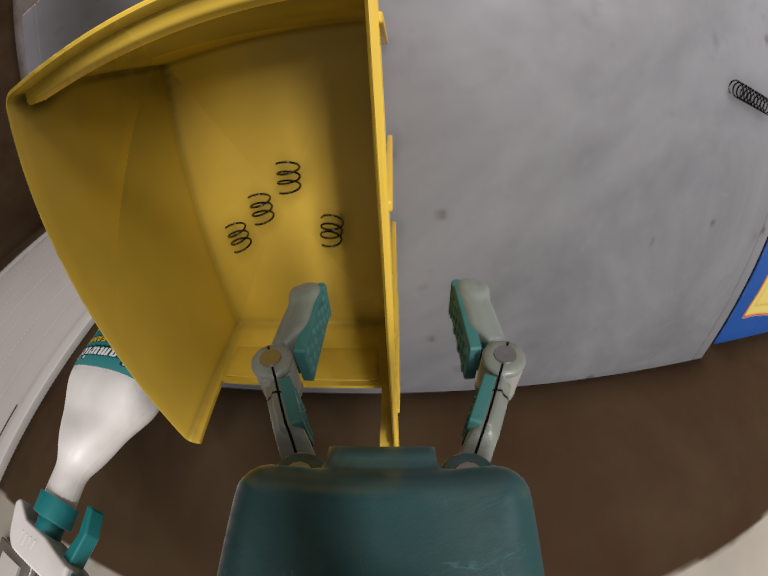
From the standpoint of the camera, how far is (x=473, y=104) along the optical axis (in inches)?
7.15

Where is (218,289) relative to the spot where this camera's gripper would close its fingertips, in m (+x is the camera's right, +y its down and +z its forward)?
(-0.136, -0.007, 0.136)

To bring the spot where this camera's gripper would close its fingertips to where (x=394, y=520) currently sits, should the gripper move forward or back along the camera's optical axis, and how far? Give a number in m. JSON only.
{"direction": "back", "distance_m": 0.073}

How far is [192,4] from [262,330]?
25.5cm

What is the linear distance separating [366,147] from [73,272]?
0.177 metres

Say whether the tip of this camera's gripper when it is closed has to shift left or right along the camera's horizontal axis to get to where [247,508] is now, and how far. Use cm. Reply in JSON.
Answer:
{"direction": "left", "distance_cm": 2.6}

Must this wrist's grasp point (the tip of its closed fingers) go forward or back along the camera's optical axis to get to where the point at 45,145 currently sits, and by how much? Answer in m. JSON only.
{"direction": "back", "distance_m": 0.034}

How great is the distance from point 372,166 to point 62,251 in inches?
7.11

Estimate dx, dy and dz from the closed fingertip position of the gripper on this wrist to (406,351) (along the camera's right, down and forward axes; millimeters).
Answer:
(19, 51, 192)

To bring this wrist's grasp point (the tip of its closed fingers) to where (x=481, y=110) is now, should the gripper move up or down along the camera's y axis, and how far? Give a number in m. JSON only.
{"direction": "up", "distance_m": 0.117}

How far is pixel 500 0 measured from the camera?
0.457 feet

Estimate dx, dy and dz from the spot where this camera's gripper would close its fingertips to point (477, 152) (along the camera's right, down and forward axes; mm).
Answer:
(58, -95, 80)

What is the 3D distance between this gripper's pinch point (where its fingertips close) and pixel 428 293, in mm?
154

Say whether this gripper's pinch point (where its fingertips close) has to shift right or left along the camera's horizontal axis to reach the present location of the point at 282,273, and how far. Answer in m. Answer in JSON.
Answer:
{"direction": "left", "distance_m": 0.080}

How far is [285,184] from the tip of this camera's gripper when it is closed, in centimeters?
12.2

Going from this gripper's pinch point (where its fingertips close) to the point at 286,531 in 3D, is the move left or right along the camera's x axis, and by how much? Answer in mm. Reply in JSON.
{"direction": "left", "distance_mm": 18}

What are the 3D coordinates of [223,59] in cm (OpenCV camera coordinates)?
(-9.8, -13.9, 15.9)

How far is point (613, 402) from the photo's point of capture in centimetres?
31.4

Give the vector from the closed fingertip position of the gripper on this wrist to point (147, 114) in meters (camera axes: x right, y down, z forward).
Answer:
(-0.145, -0.113, 0.033)

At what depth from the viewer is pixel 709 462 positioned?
0.721 ft
